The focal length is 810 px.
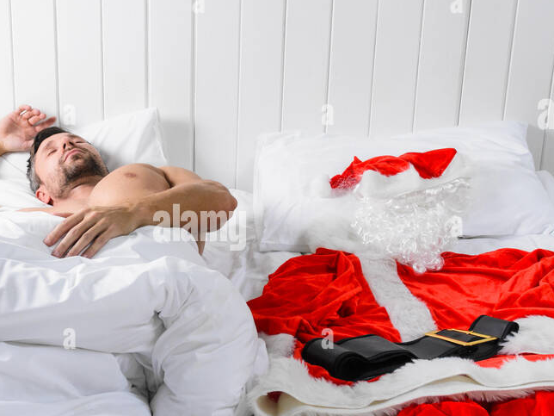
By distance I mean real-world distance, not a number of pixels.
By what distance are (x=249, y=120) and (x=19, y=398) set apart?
146 centimetres

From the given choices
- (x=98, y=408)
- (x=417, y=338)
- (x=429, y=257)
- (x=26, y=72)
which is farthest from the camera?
(x=26, y=72)

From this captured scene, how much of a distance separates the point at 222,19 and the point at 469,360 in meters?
1.38

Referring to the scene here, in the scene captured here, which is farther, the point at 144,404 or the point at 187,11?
the point at 187,11

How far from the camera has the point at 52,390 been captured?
50.8 inches

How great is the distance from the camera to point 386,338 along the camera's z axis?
165 centimetres

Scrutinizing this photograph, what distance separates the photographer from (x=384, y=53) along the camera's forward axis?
2539 millimetres

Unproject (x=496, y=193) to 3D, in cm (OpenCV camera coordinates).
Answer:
(61, -4, 233)

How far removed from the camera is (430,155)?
225cm

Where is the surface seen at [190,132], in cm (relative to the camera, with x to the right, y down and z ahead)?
(-27, -24, 255)

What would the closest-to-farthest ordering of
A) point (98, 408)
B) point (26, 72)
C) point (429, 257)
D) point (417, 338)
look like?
point (98, 408) < point (417, 338) < point (429, 257) < point (26, 72)

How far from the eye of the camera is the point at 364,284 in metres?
1.91

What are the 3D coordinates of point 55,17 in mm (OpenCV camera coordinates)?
(-668, -572, 2438)

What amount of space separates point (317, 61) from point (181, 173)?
0.61 metres

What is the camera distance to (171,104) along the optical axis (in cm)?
252

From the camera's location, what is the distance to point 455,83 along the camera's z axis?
2.58 meters

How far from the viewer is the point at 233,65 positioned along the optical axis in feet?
8.24

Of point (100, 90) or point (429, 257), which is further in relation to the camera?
point (100, 90)

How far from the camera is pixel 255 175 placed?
2.51m

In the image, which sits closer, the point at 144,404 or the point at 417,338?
the point at 144,404

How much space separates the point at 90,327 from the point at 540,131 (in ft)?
5.87

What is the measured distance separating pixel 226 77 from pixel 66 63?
491 millimetres

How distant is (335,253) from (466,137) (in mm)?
677
